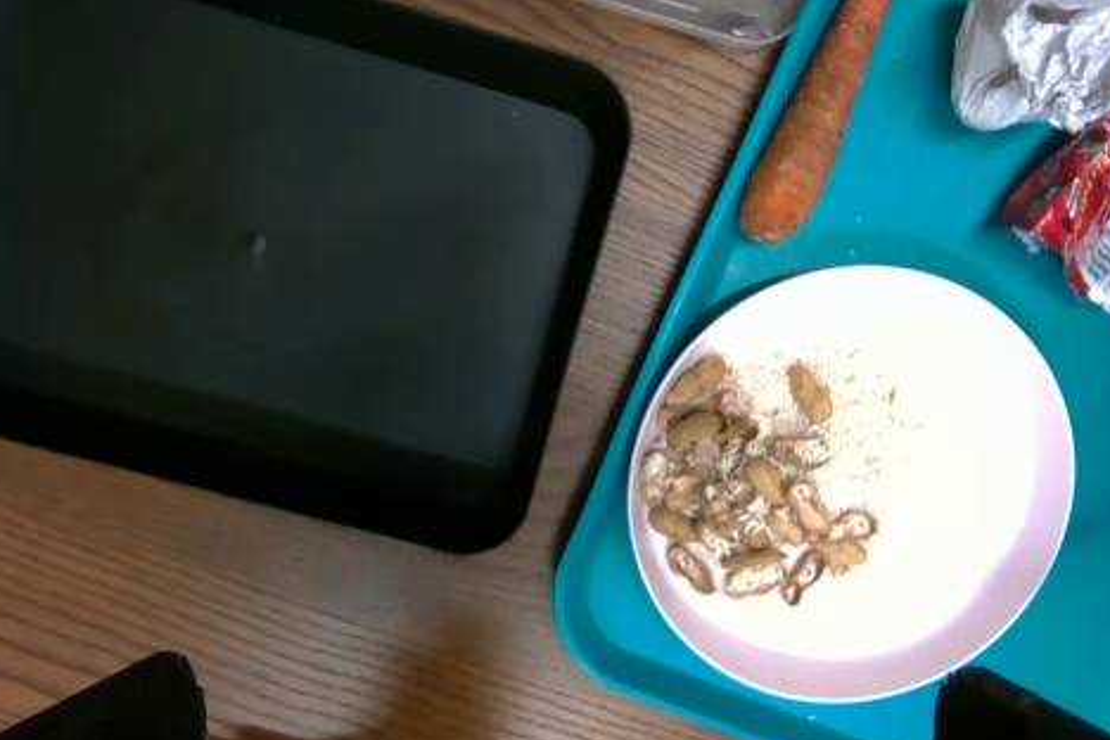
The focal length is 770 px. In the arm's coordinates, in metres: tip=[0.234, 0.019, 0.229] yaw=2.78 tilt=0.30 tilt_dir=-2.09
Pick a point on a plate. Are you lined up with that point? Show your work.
Plate: pixel (961, 480)
Where the gripper would land: (541, 422)
Gap right in the image: about 0.181 m
Gap up in the image: about -0.024 m
Image right, in the arm's axes = (cos(yaw), sin(yaw)) = (cos(2.78), sin(2.78)) = (-0.935, 0.354)
Image up, in the arm's axes = (-sin(yaw), cos(yaw)) = (-0.354, -0.935)
Move = gap right * image right + gap up * image up = 0.181 * (-0.935, 0.354) + (-0.024) * (-0.354, -0.935) = (-0.161, 0.087) m
New position = tip + move = (0.234, 0.019) + (-0.161, 0.087) = (0.073, 0.106) m
Length of the move = sqrt((-0.161)^2 + 0.087^2) = 0.183 m
Lined up (within 0.02 m)? 0.183 >= 0.02, so no
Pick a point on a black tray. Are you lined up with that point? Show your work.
Black tray: pixel (214, 217)
Where the gripper would land: (541, 422)
Gap right in the image: about -0.130 m
Gap up in the image: about 0.081 m
Image right, in the arm's axes = (cos(yaw), sin(yaw)) = (cos(2.78), sin(2.78)) = (-0.935, 0.354)
Image up, in the arm's axes = (-sin(yaw), cos(yaw)) = (-0.354, -0.935)
Move = gap right * image right + gap up * image up = -0.130 * (-0.935, 0.354) + 0.081 * (-0.354, -0.935) = (0.093, -0.122) m
New position = tip + move = (0.234, 0.019) + (0.093, -0.122) = (0.327, -0.103) m
Length of the move = sqrt(0.093^2 + (-0.122)^2) = 0.153 m
Lined up (within 0.02 m)? 0.153 >= 0.02, so no
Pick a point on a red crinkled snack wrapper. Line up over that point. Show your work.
Red crinkled snack wrapper: pixel (1099, 207)
Where the gripper would land: (541, 422)
Gap right in the image: about 0.212 m
Gap up in the image: about 0.088 m
Image right, in the arm's axes = (cos(yaw), sin(yaw)) = (cos(2.78), sin(2.78)) = (-0.935, 0.354)
Image up, in the arm's axes = (-sin(yaw), cos(yaw)) = (-0.354, -0.935)
Move = gap right * image right + gap up * image up = 0.212 * (-0.935, 0.354) + 0.088 * (-0.354, -0.935) = (-0.229, -0.007) m
New position = tip + move = (0.234, 0.019) + (-0.229, -0.007) = (0.005, 0.012) m
Length of the move = sqrt((-0.229)^2 + (-0.007)^2) = 0.229 m
Already lined up (within 0.02 m)? 0.229 >= 0.02, so no
